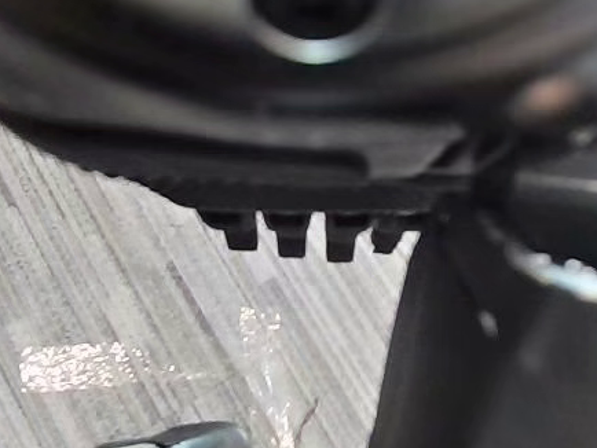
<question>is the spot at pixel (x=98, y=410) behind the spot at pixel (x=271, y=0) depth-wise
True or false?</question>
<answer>True</answer>
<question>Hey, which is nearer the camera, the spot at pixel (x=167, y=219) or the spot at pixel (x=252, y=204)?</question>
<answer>The spot at pixel (x=252, y=204)</answer>
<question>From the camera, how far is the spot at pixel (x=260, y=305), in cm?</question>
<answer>59.9 cm</answer>
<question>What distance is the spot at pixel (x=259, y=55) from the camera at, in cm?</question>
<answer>4.6 cm</answer>
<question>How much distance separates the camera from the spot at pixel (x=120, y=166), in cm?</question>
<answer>6.4 cm</answer>
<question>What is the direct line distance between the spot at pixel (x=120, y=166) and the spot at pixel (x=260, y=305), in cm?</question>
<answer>55.1 cm</answer>
